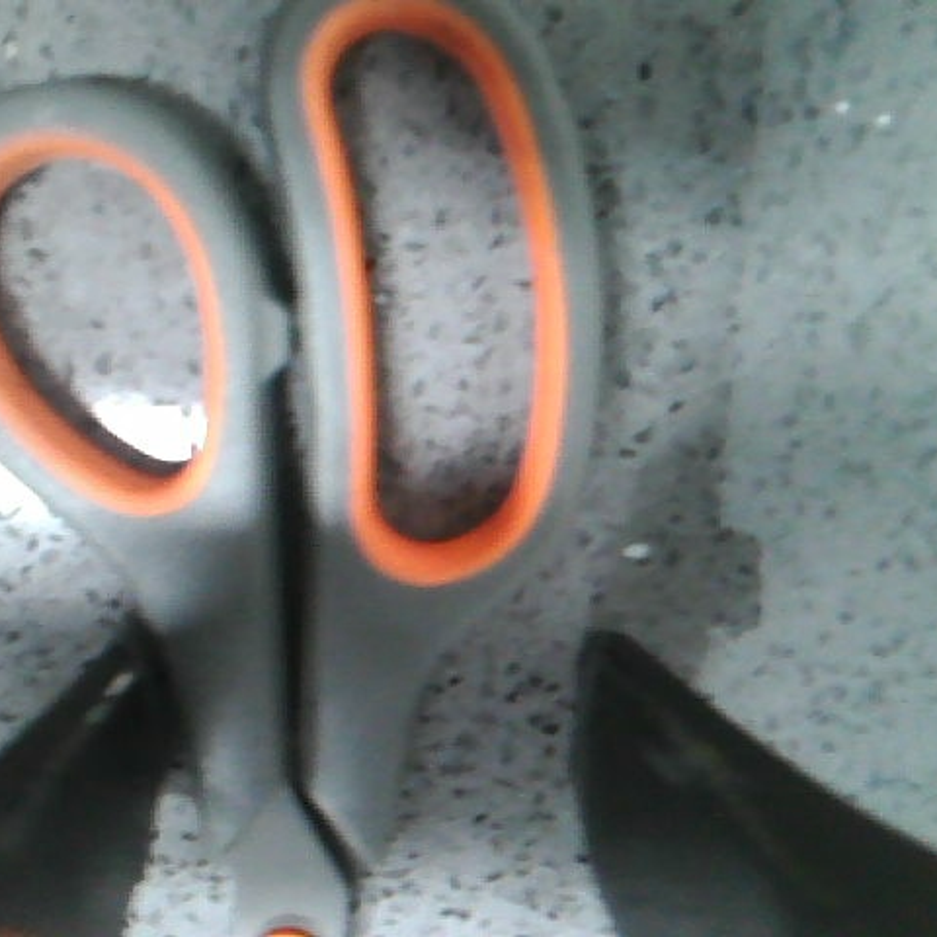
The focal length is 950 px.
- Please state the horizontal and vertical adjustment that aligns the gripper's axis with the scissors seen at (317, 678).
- Left 0.8 cm, up 0.4 cm.
